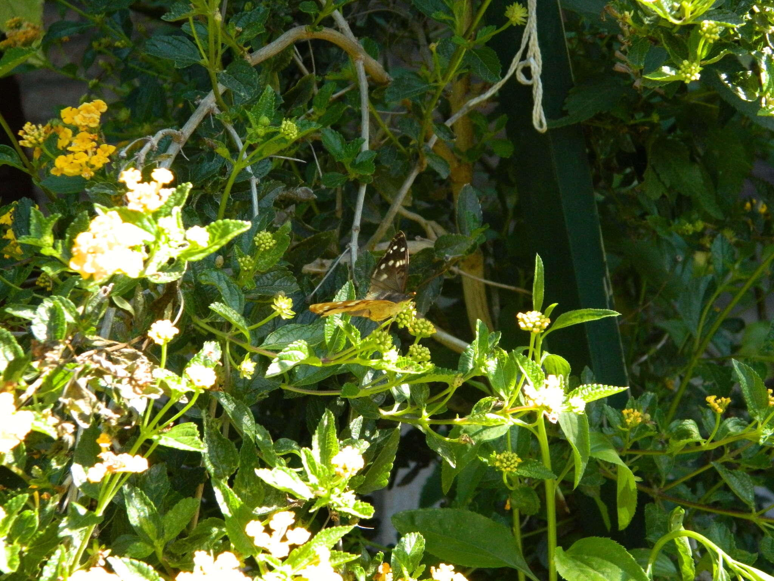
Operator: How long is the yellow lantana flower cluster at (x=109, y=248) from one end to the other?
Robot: Maybe 3.2 centimetres.
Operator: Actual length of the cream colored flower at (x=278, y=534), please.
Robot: I make the cream colored flower at (x=278, y=534) about 2.7 centimetres.
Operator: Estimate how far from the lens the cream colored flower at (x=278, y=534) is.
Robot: Roughly 44.7 centimetres from the viewpoint.
